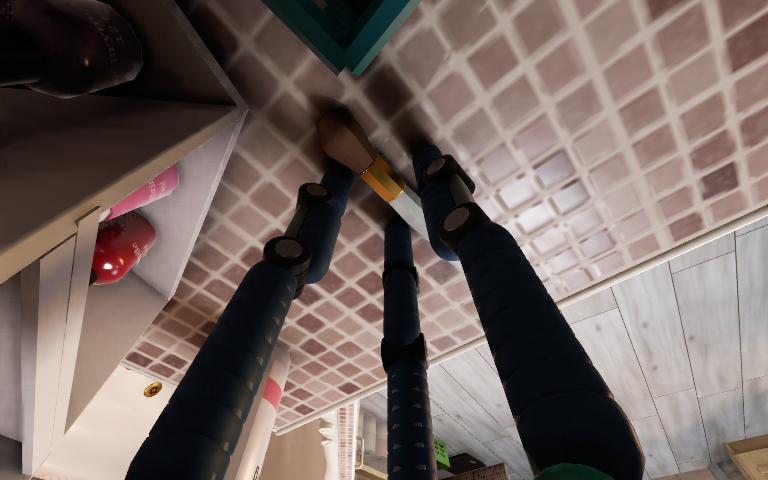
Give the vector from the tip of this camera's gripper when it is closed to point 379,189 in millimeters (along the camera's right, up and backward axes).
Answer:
(-4, 6, 4)

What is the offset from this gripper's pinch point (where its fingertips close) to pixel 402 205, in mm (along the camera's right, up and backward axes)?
(8, -2, -1)

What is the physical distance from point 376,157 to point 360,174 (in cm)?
1.2

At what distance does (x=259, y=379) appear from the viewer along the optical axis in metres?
0.072

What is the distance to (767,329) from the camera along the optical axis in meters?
1.485

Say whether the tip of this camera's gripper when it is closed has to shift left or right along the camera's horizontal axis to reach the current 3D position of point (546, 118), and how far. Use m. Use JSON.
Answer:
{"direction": "right", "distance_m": 0.079}

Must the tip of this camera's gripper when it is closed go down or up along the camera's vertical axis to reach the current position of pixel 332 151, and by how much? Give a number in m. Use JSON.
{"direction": "up", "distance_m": 0.021}

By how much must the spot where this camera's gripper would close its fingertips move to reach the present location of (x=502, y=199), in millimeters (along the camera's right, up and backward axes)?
(67, 3, -15)

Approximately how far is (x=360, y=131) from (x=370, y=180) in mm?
24

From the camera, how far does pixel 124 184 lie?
73 millimetres

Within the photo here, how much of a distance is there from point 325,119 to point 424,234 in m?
0.081

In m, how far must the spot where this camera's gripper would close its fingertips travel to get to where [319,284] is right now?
0.091

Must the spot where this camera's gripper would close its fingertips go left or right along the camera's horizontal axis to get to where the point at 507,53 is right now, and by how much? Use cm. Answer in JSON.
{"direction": "right", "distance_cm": 5.3}

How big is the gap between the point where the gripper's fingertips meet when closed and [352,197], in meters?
0.026

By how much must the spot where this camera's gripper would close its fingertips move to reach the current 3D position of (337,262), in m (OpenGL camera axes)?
(-0.033, -0.036, -0.044)

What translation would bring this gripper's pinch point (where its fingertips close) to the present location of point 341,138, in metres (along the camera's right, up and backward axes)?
(-0.022, 0.026, 0.023)

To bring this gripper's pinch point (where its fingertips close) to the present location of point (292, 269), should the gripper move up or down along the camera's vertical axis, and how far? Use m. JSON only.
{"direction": "down", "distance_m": 0.030}

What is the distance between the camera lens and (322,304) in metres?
0.234

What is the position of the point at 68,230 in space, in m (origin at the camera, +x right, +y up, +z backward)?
(-0.061, 0.002, -0.061)

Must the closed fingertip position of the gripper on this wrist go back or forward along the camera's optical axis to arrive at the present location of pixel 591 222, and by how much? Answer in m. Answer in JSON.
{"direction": "forward", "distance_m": 0.024}
